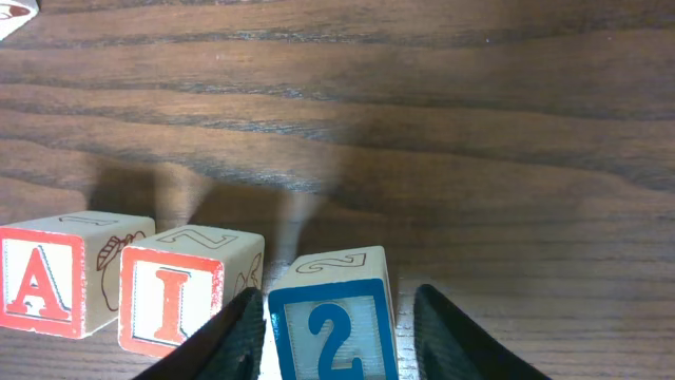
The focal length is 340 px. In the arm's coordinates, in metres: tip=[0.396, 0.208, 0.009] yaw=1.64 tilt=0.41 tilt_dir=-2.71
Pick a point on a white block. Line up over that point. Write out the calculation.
White block: pixel (191, 267)
Going straight down, the gripper lands at: (333, 314)
Error right in the picture ≈ -0.035 m
Error up in the picture ≈ 0.014 m
Picture right, in the arm's axes = (cos(yaw), sin(yaw)) = (cos(1.64), sin(1.64)) = (-0.069, 0.998)
Picture up, in the arm's axes = (-sin(yaw), cos(yaw)) = (-0.998, -0.069)
Move = error right × picture right + error up × picture up = -0.035 × (-0.069, 0.998) + 0.014 × (-0.998, -0.069) = (-0.012, -0.036) m
Goal = tip + move = (0.396, 0.208) + (-0.012, -0.036) = (0.384, 0.172) m
Distance to move = √((-0.012)² + (-0.036)²) = 0.038 m
Lined up before the move (within 0.02 m)? 0.038 ≥ 0.02, so no
